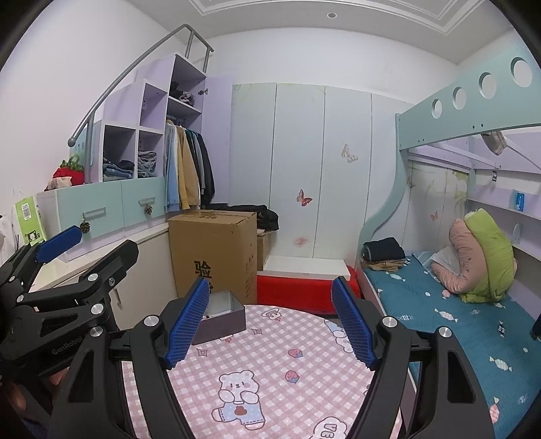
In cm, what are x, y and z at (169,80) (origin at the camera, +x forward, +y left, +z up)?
(100.4, 67.2, 95.8)

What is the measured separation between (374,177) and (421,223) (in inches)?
24.48

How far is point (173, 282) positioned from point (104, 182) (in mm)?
726

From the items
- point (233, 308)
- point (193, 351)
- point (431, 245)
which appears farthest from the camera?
point (431, 245)

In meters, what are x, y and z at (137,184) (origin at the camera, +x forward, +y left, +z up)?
(0.925, 0.710, 0.220)

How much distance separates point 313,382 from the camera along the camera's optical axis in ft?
1.00

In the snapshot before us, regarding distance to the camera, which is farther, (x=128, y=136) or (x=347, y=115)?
(x=347, y=115)

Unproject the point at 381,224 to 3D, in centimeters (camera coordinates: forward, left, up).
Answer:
(155.9, -90.5, 1.4)

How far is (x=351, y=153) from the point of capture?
149.7 cm

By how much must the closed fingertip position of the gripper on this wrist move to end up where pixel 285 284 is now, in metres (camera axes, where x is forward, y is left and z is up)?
(1.298, -0.097, -0.373)

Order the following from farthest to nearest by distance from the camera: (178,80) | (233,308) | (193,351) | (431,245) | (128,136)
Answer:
(431,245)
(178,80)
(128,136)
(233,308)
(193,351)

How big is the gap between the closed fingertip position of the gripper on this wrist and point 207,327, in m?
0.36

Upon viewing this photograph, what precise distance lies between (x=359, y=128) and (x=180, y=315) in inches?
69.01

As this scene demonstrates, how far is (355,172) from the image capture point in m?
1.53

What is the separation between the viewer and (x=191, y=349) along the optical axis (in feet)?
1.24

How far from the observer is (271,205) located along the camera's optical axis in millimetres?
1692

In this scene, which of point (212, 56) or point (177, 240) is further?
point (212, 56)

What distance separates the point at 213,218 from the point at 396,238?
148.1 cm

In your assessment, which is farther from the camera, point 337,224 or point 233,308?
point 337,224

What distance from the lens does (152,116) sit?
1076mm

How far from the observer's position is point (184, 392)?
26.2 centimetres

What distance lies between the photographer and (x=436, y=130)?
81.5cm

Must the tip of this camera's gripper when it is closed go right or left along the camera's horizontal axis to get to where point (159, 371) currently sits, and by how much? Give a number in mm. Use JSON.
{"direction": "left", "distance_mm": 39}

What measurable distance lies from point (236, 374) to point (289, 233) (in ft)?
4.71

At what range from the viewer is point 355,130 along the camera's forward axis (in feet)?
4.75

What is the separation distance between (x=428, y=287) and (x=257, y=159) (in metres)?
1.61

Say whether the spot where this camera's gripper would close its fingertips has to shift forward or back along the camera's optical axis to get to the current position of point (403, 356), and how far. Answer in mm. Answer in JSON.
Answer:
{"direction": "back", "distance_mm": 75}
